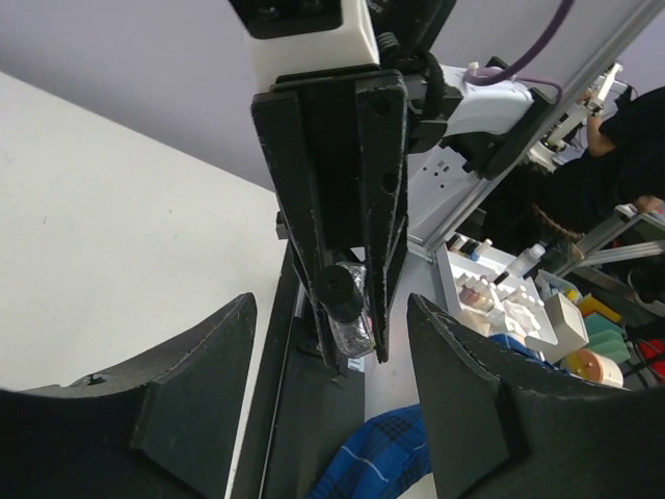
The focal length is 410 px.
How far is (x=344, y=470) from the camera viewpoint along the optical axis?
478mm

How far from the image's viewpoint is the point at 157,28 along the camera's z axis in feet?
2.301

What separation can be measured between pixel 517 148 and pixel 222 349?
488mm

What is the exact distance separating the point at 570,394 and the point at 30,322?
1.862 feet

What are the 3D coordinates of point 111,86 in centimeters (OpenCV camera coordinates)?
(-42.7, -32.3, 77.2)

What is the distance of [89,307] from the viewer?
514 mm

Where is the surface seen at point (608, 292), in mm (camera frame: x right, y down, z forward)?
(2033, 273, 2997)

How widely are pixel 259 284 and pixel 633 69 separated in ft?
8.810

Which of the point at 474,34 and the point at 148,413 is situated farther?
the point at 474,34

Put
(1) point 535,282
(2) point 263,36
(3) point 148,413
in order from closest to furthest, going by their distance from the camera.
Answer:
(3) point 148,413 → (2) point 263,36 → (1) point 535,282

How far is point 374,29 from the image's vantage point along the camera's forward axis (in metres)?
0.233

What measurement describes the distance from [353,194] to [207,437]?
0.150 m

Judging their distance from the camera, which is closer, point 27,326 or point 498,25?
point 27,326

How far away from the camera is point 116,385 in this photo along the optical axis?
7.1 cm

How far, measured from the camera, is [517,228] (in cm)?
215.2

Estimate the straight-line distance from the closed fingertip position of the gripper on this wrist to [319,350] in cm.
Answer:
50.0

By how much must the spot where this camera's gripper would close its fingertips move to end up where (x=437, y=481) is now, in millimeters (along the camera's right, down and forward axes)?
(28, 40, -47)

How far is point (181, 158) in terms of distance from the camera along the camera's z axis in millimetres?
787

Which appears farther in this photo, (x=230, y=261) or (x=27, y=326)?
(x=230, y=261)

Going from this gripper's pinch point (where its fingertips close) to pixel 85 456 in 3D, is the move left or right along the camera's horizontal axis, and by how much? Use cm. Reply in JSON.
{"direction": "left", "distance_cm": 3.2}

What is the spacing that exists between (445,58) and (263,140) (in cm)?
63.7

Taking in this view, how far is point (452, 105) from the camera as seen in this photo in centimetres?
32.4

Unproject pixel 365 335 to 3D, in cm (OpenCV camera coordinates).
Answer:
(1.3, 3.4, 17.7)

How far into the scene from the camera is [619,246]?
2.762 m

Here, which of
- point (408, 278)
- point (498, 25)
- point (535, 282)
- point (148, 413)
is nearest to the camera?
point (148, 413)

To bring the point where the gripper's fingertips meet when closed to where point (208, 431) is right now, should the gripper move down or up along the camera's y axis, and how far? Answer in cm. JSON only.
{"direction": "down", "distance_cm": 2.3}

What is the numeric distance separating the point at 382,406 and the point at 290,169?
519mm
